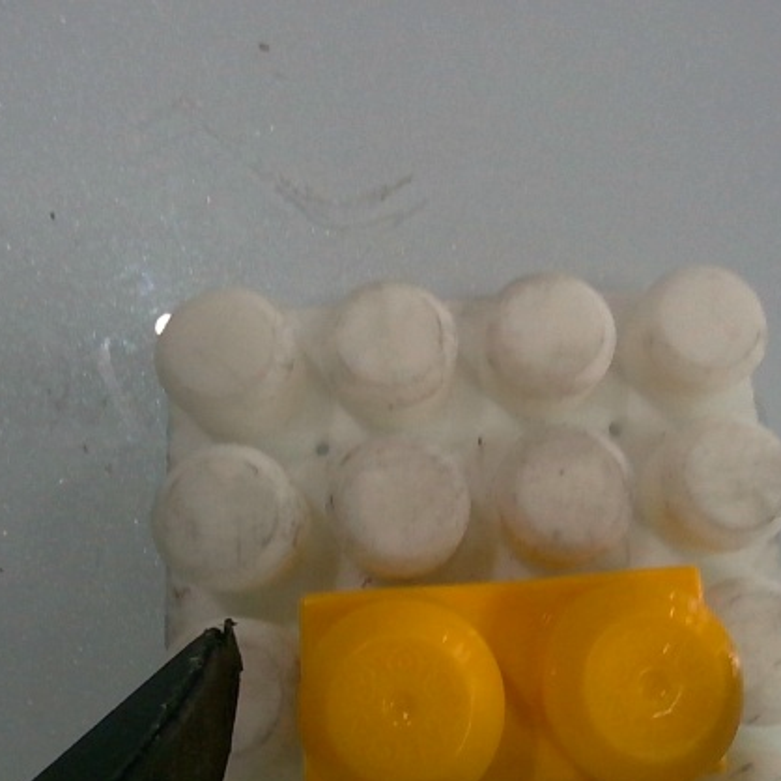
As viewed from the wrist camera, by how much is the yellow block seen at (516, 686) above or below the gripper's line? Report lengths in centimetres.
Answer:
Down by 0.8cm
what is distance of the yellow block seen at (516, 686) to the camera
Report lengths in centimetres.
Answer:
Around 10.1cm
